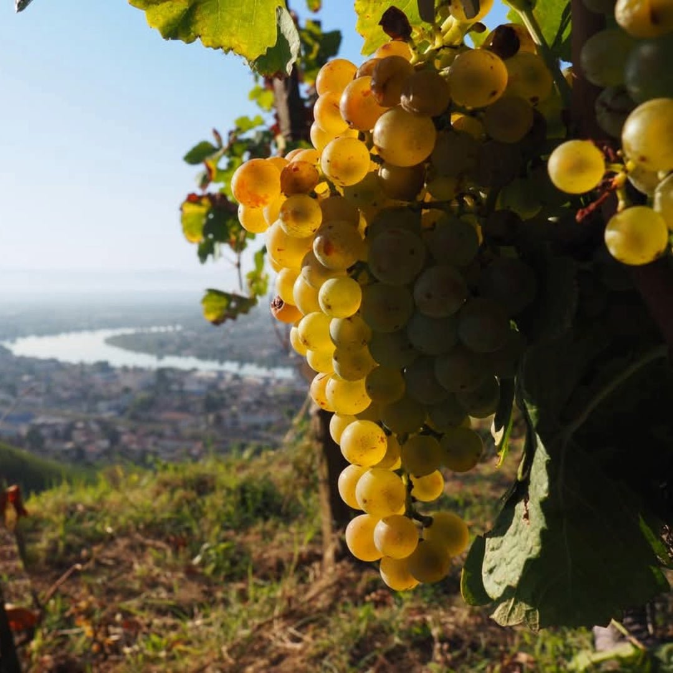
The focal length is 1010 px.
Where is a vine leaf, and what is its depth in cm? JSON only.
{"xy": [568, 546], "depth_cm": 29.0}
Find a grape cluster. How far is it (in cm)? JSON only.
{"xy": [404, 272], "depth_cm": 28.1}
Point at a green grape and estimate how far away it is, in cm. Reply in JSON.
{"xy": [637, 235], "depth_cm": 22.3}
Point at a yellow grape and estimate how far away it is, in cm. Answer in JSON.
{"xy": [477, 78], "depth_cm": 26.6}
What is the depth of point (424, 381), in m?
0.293
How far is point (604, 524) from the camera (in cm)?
29.5
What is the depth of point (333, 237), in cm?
28.5
